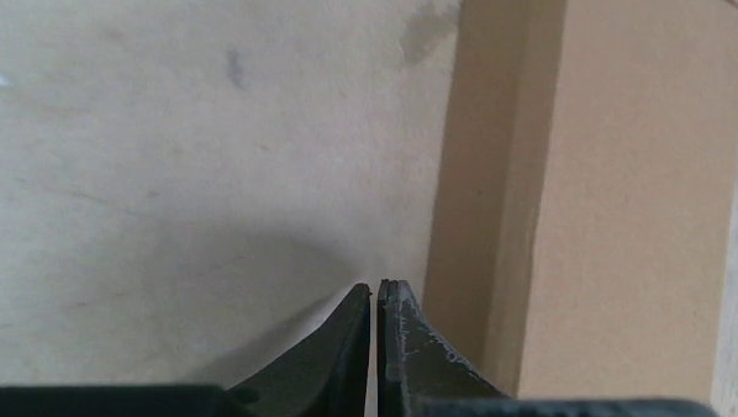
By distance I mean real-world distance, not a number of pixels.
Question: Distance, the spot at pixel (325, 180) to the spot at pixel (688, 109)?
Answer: That's roughly 113 millimeters.

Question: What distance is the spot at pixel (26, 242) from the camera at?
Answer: About 124 millimeters from the camera.

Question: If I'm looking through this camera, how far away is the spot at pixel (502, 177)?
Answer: 145 millimeters or so.

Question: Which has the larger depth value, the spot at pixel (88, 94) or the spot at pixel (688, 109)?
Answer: Farther: the spot at pixel (688, 109)

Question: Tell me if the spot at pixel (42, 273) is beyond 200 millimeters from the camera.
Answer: no

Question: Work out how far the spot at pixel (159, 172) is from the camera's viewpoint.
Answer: Somewhere near 136 millimeters.

